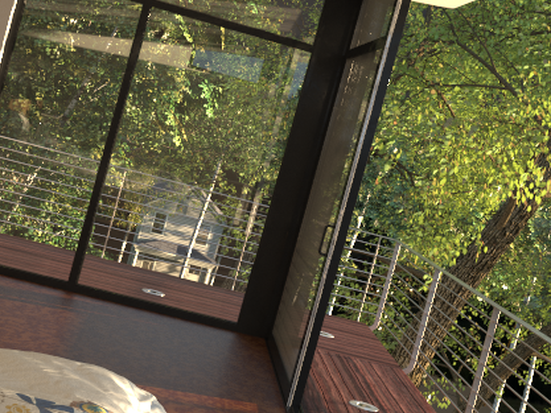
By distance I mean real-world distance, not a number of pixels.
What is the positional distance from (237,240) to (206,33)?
4.65 ft

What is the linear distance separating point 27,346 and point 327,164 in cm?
218

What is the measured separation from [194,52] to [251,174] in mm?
910

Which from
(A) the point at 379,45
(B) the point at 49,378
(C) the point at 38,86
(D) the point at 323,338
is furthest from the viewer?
(D) the point at 323,338

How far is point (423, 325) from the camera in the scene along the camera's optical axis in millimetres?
8243

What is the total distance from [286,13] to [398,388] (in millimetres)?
2620

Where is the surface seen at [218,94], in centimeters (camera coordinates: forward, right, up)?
(794, -38, 76)

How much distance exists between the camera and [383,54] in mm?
6101

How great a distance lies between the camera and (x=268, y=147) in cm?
800

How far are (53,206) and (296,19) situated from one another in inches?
80.9

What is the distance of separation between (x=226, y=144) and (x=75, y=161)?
1.00 meters

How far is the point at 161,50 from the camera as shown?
7.90 metres

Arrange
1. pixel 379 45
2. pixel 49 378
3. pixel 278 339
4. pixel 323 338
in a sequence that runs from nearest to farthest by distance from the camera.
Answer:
pixel 49 378 < pixel 379 45 < pixel 278 339 < pixel 323 338

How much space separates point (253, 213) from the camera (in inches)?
316

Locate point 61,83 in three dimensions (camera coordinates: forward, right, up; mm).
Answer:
(7873, -1406, 815)

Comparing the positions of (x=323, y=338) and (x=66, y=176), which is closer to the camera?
(x=66, y=176)

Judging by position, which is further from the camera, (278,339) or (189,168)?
(189,168)

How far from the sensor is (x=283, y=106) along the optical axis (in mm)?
7978

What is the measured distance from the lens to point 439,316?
36.3ft

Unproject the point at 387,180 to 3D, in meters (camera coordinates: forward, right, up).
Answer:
(53.46, 5.17, 1.22)

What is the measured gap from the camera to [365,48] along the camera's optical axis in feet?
22.5

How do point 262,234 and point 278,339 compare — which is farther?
point 262,234

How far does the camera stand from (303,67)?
796 centimetres
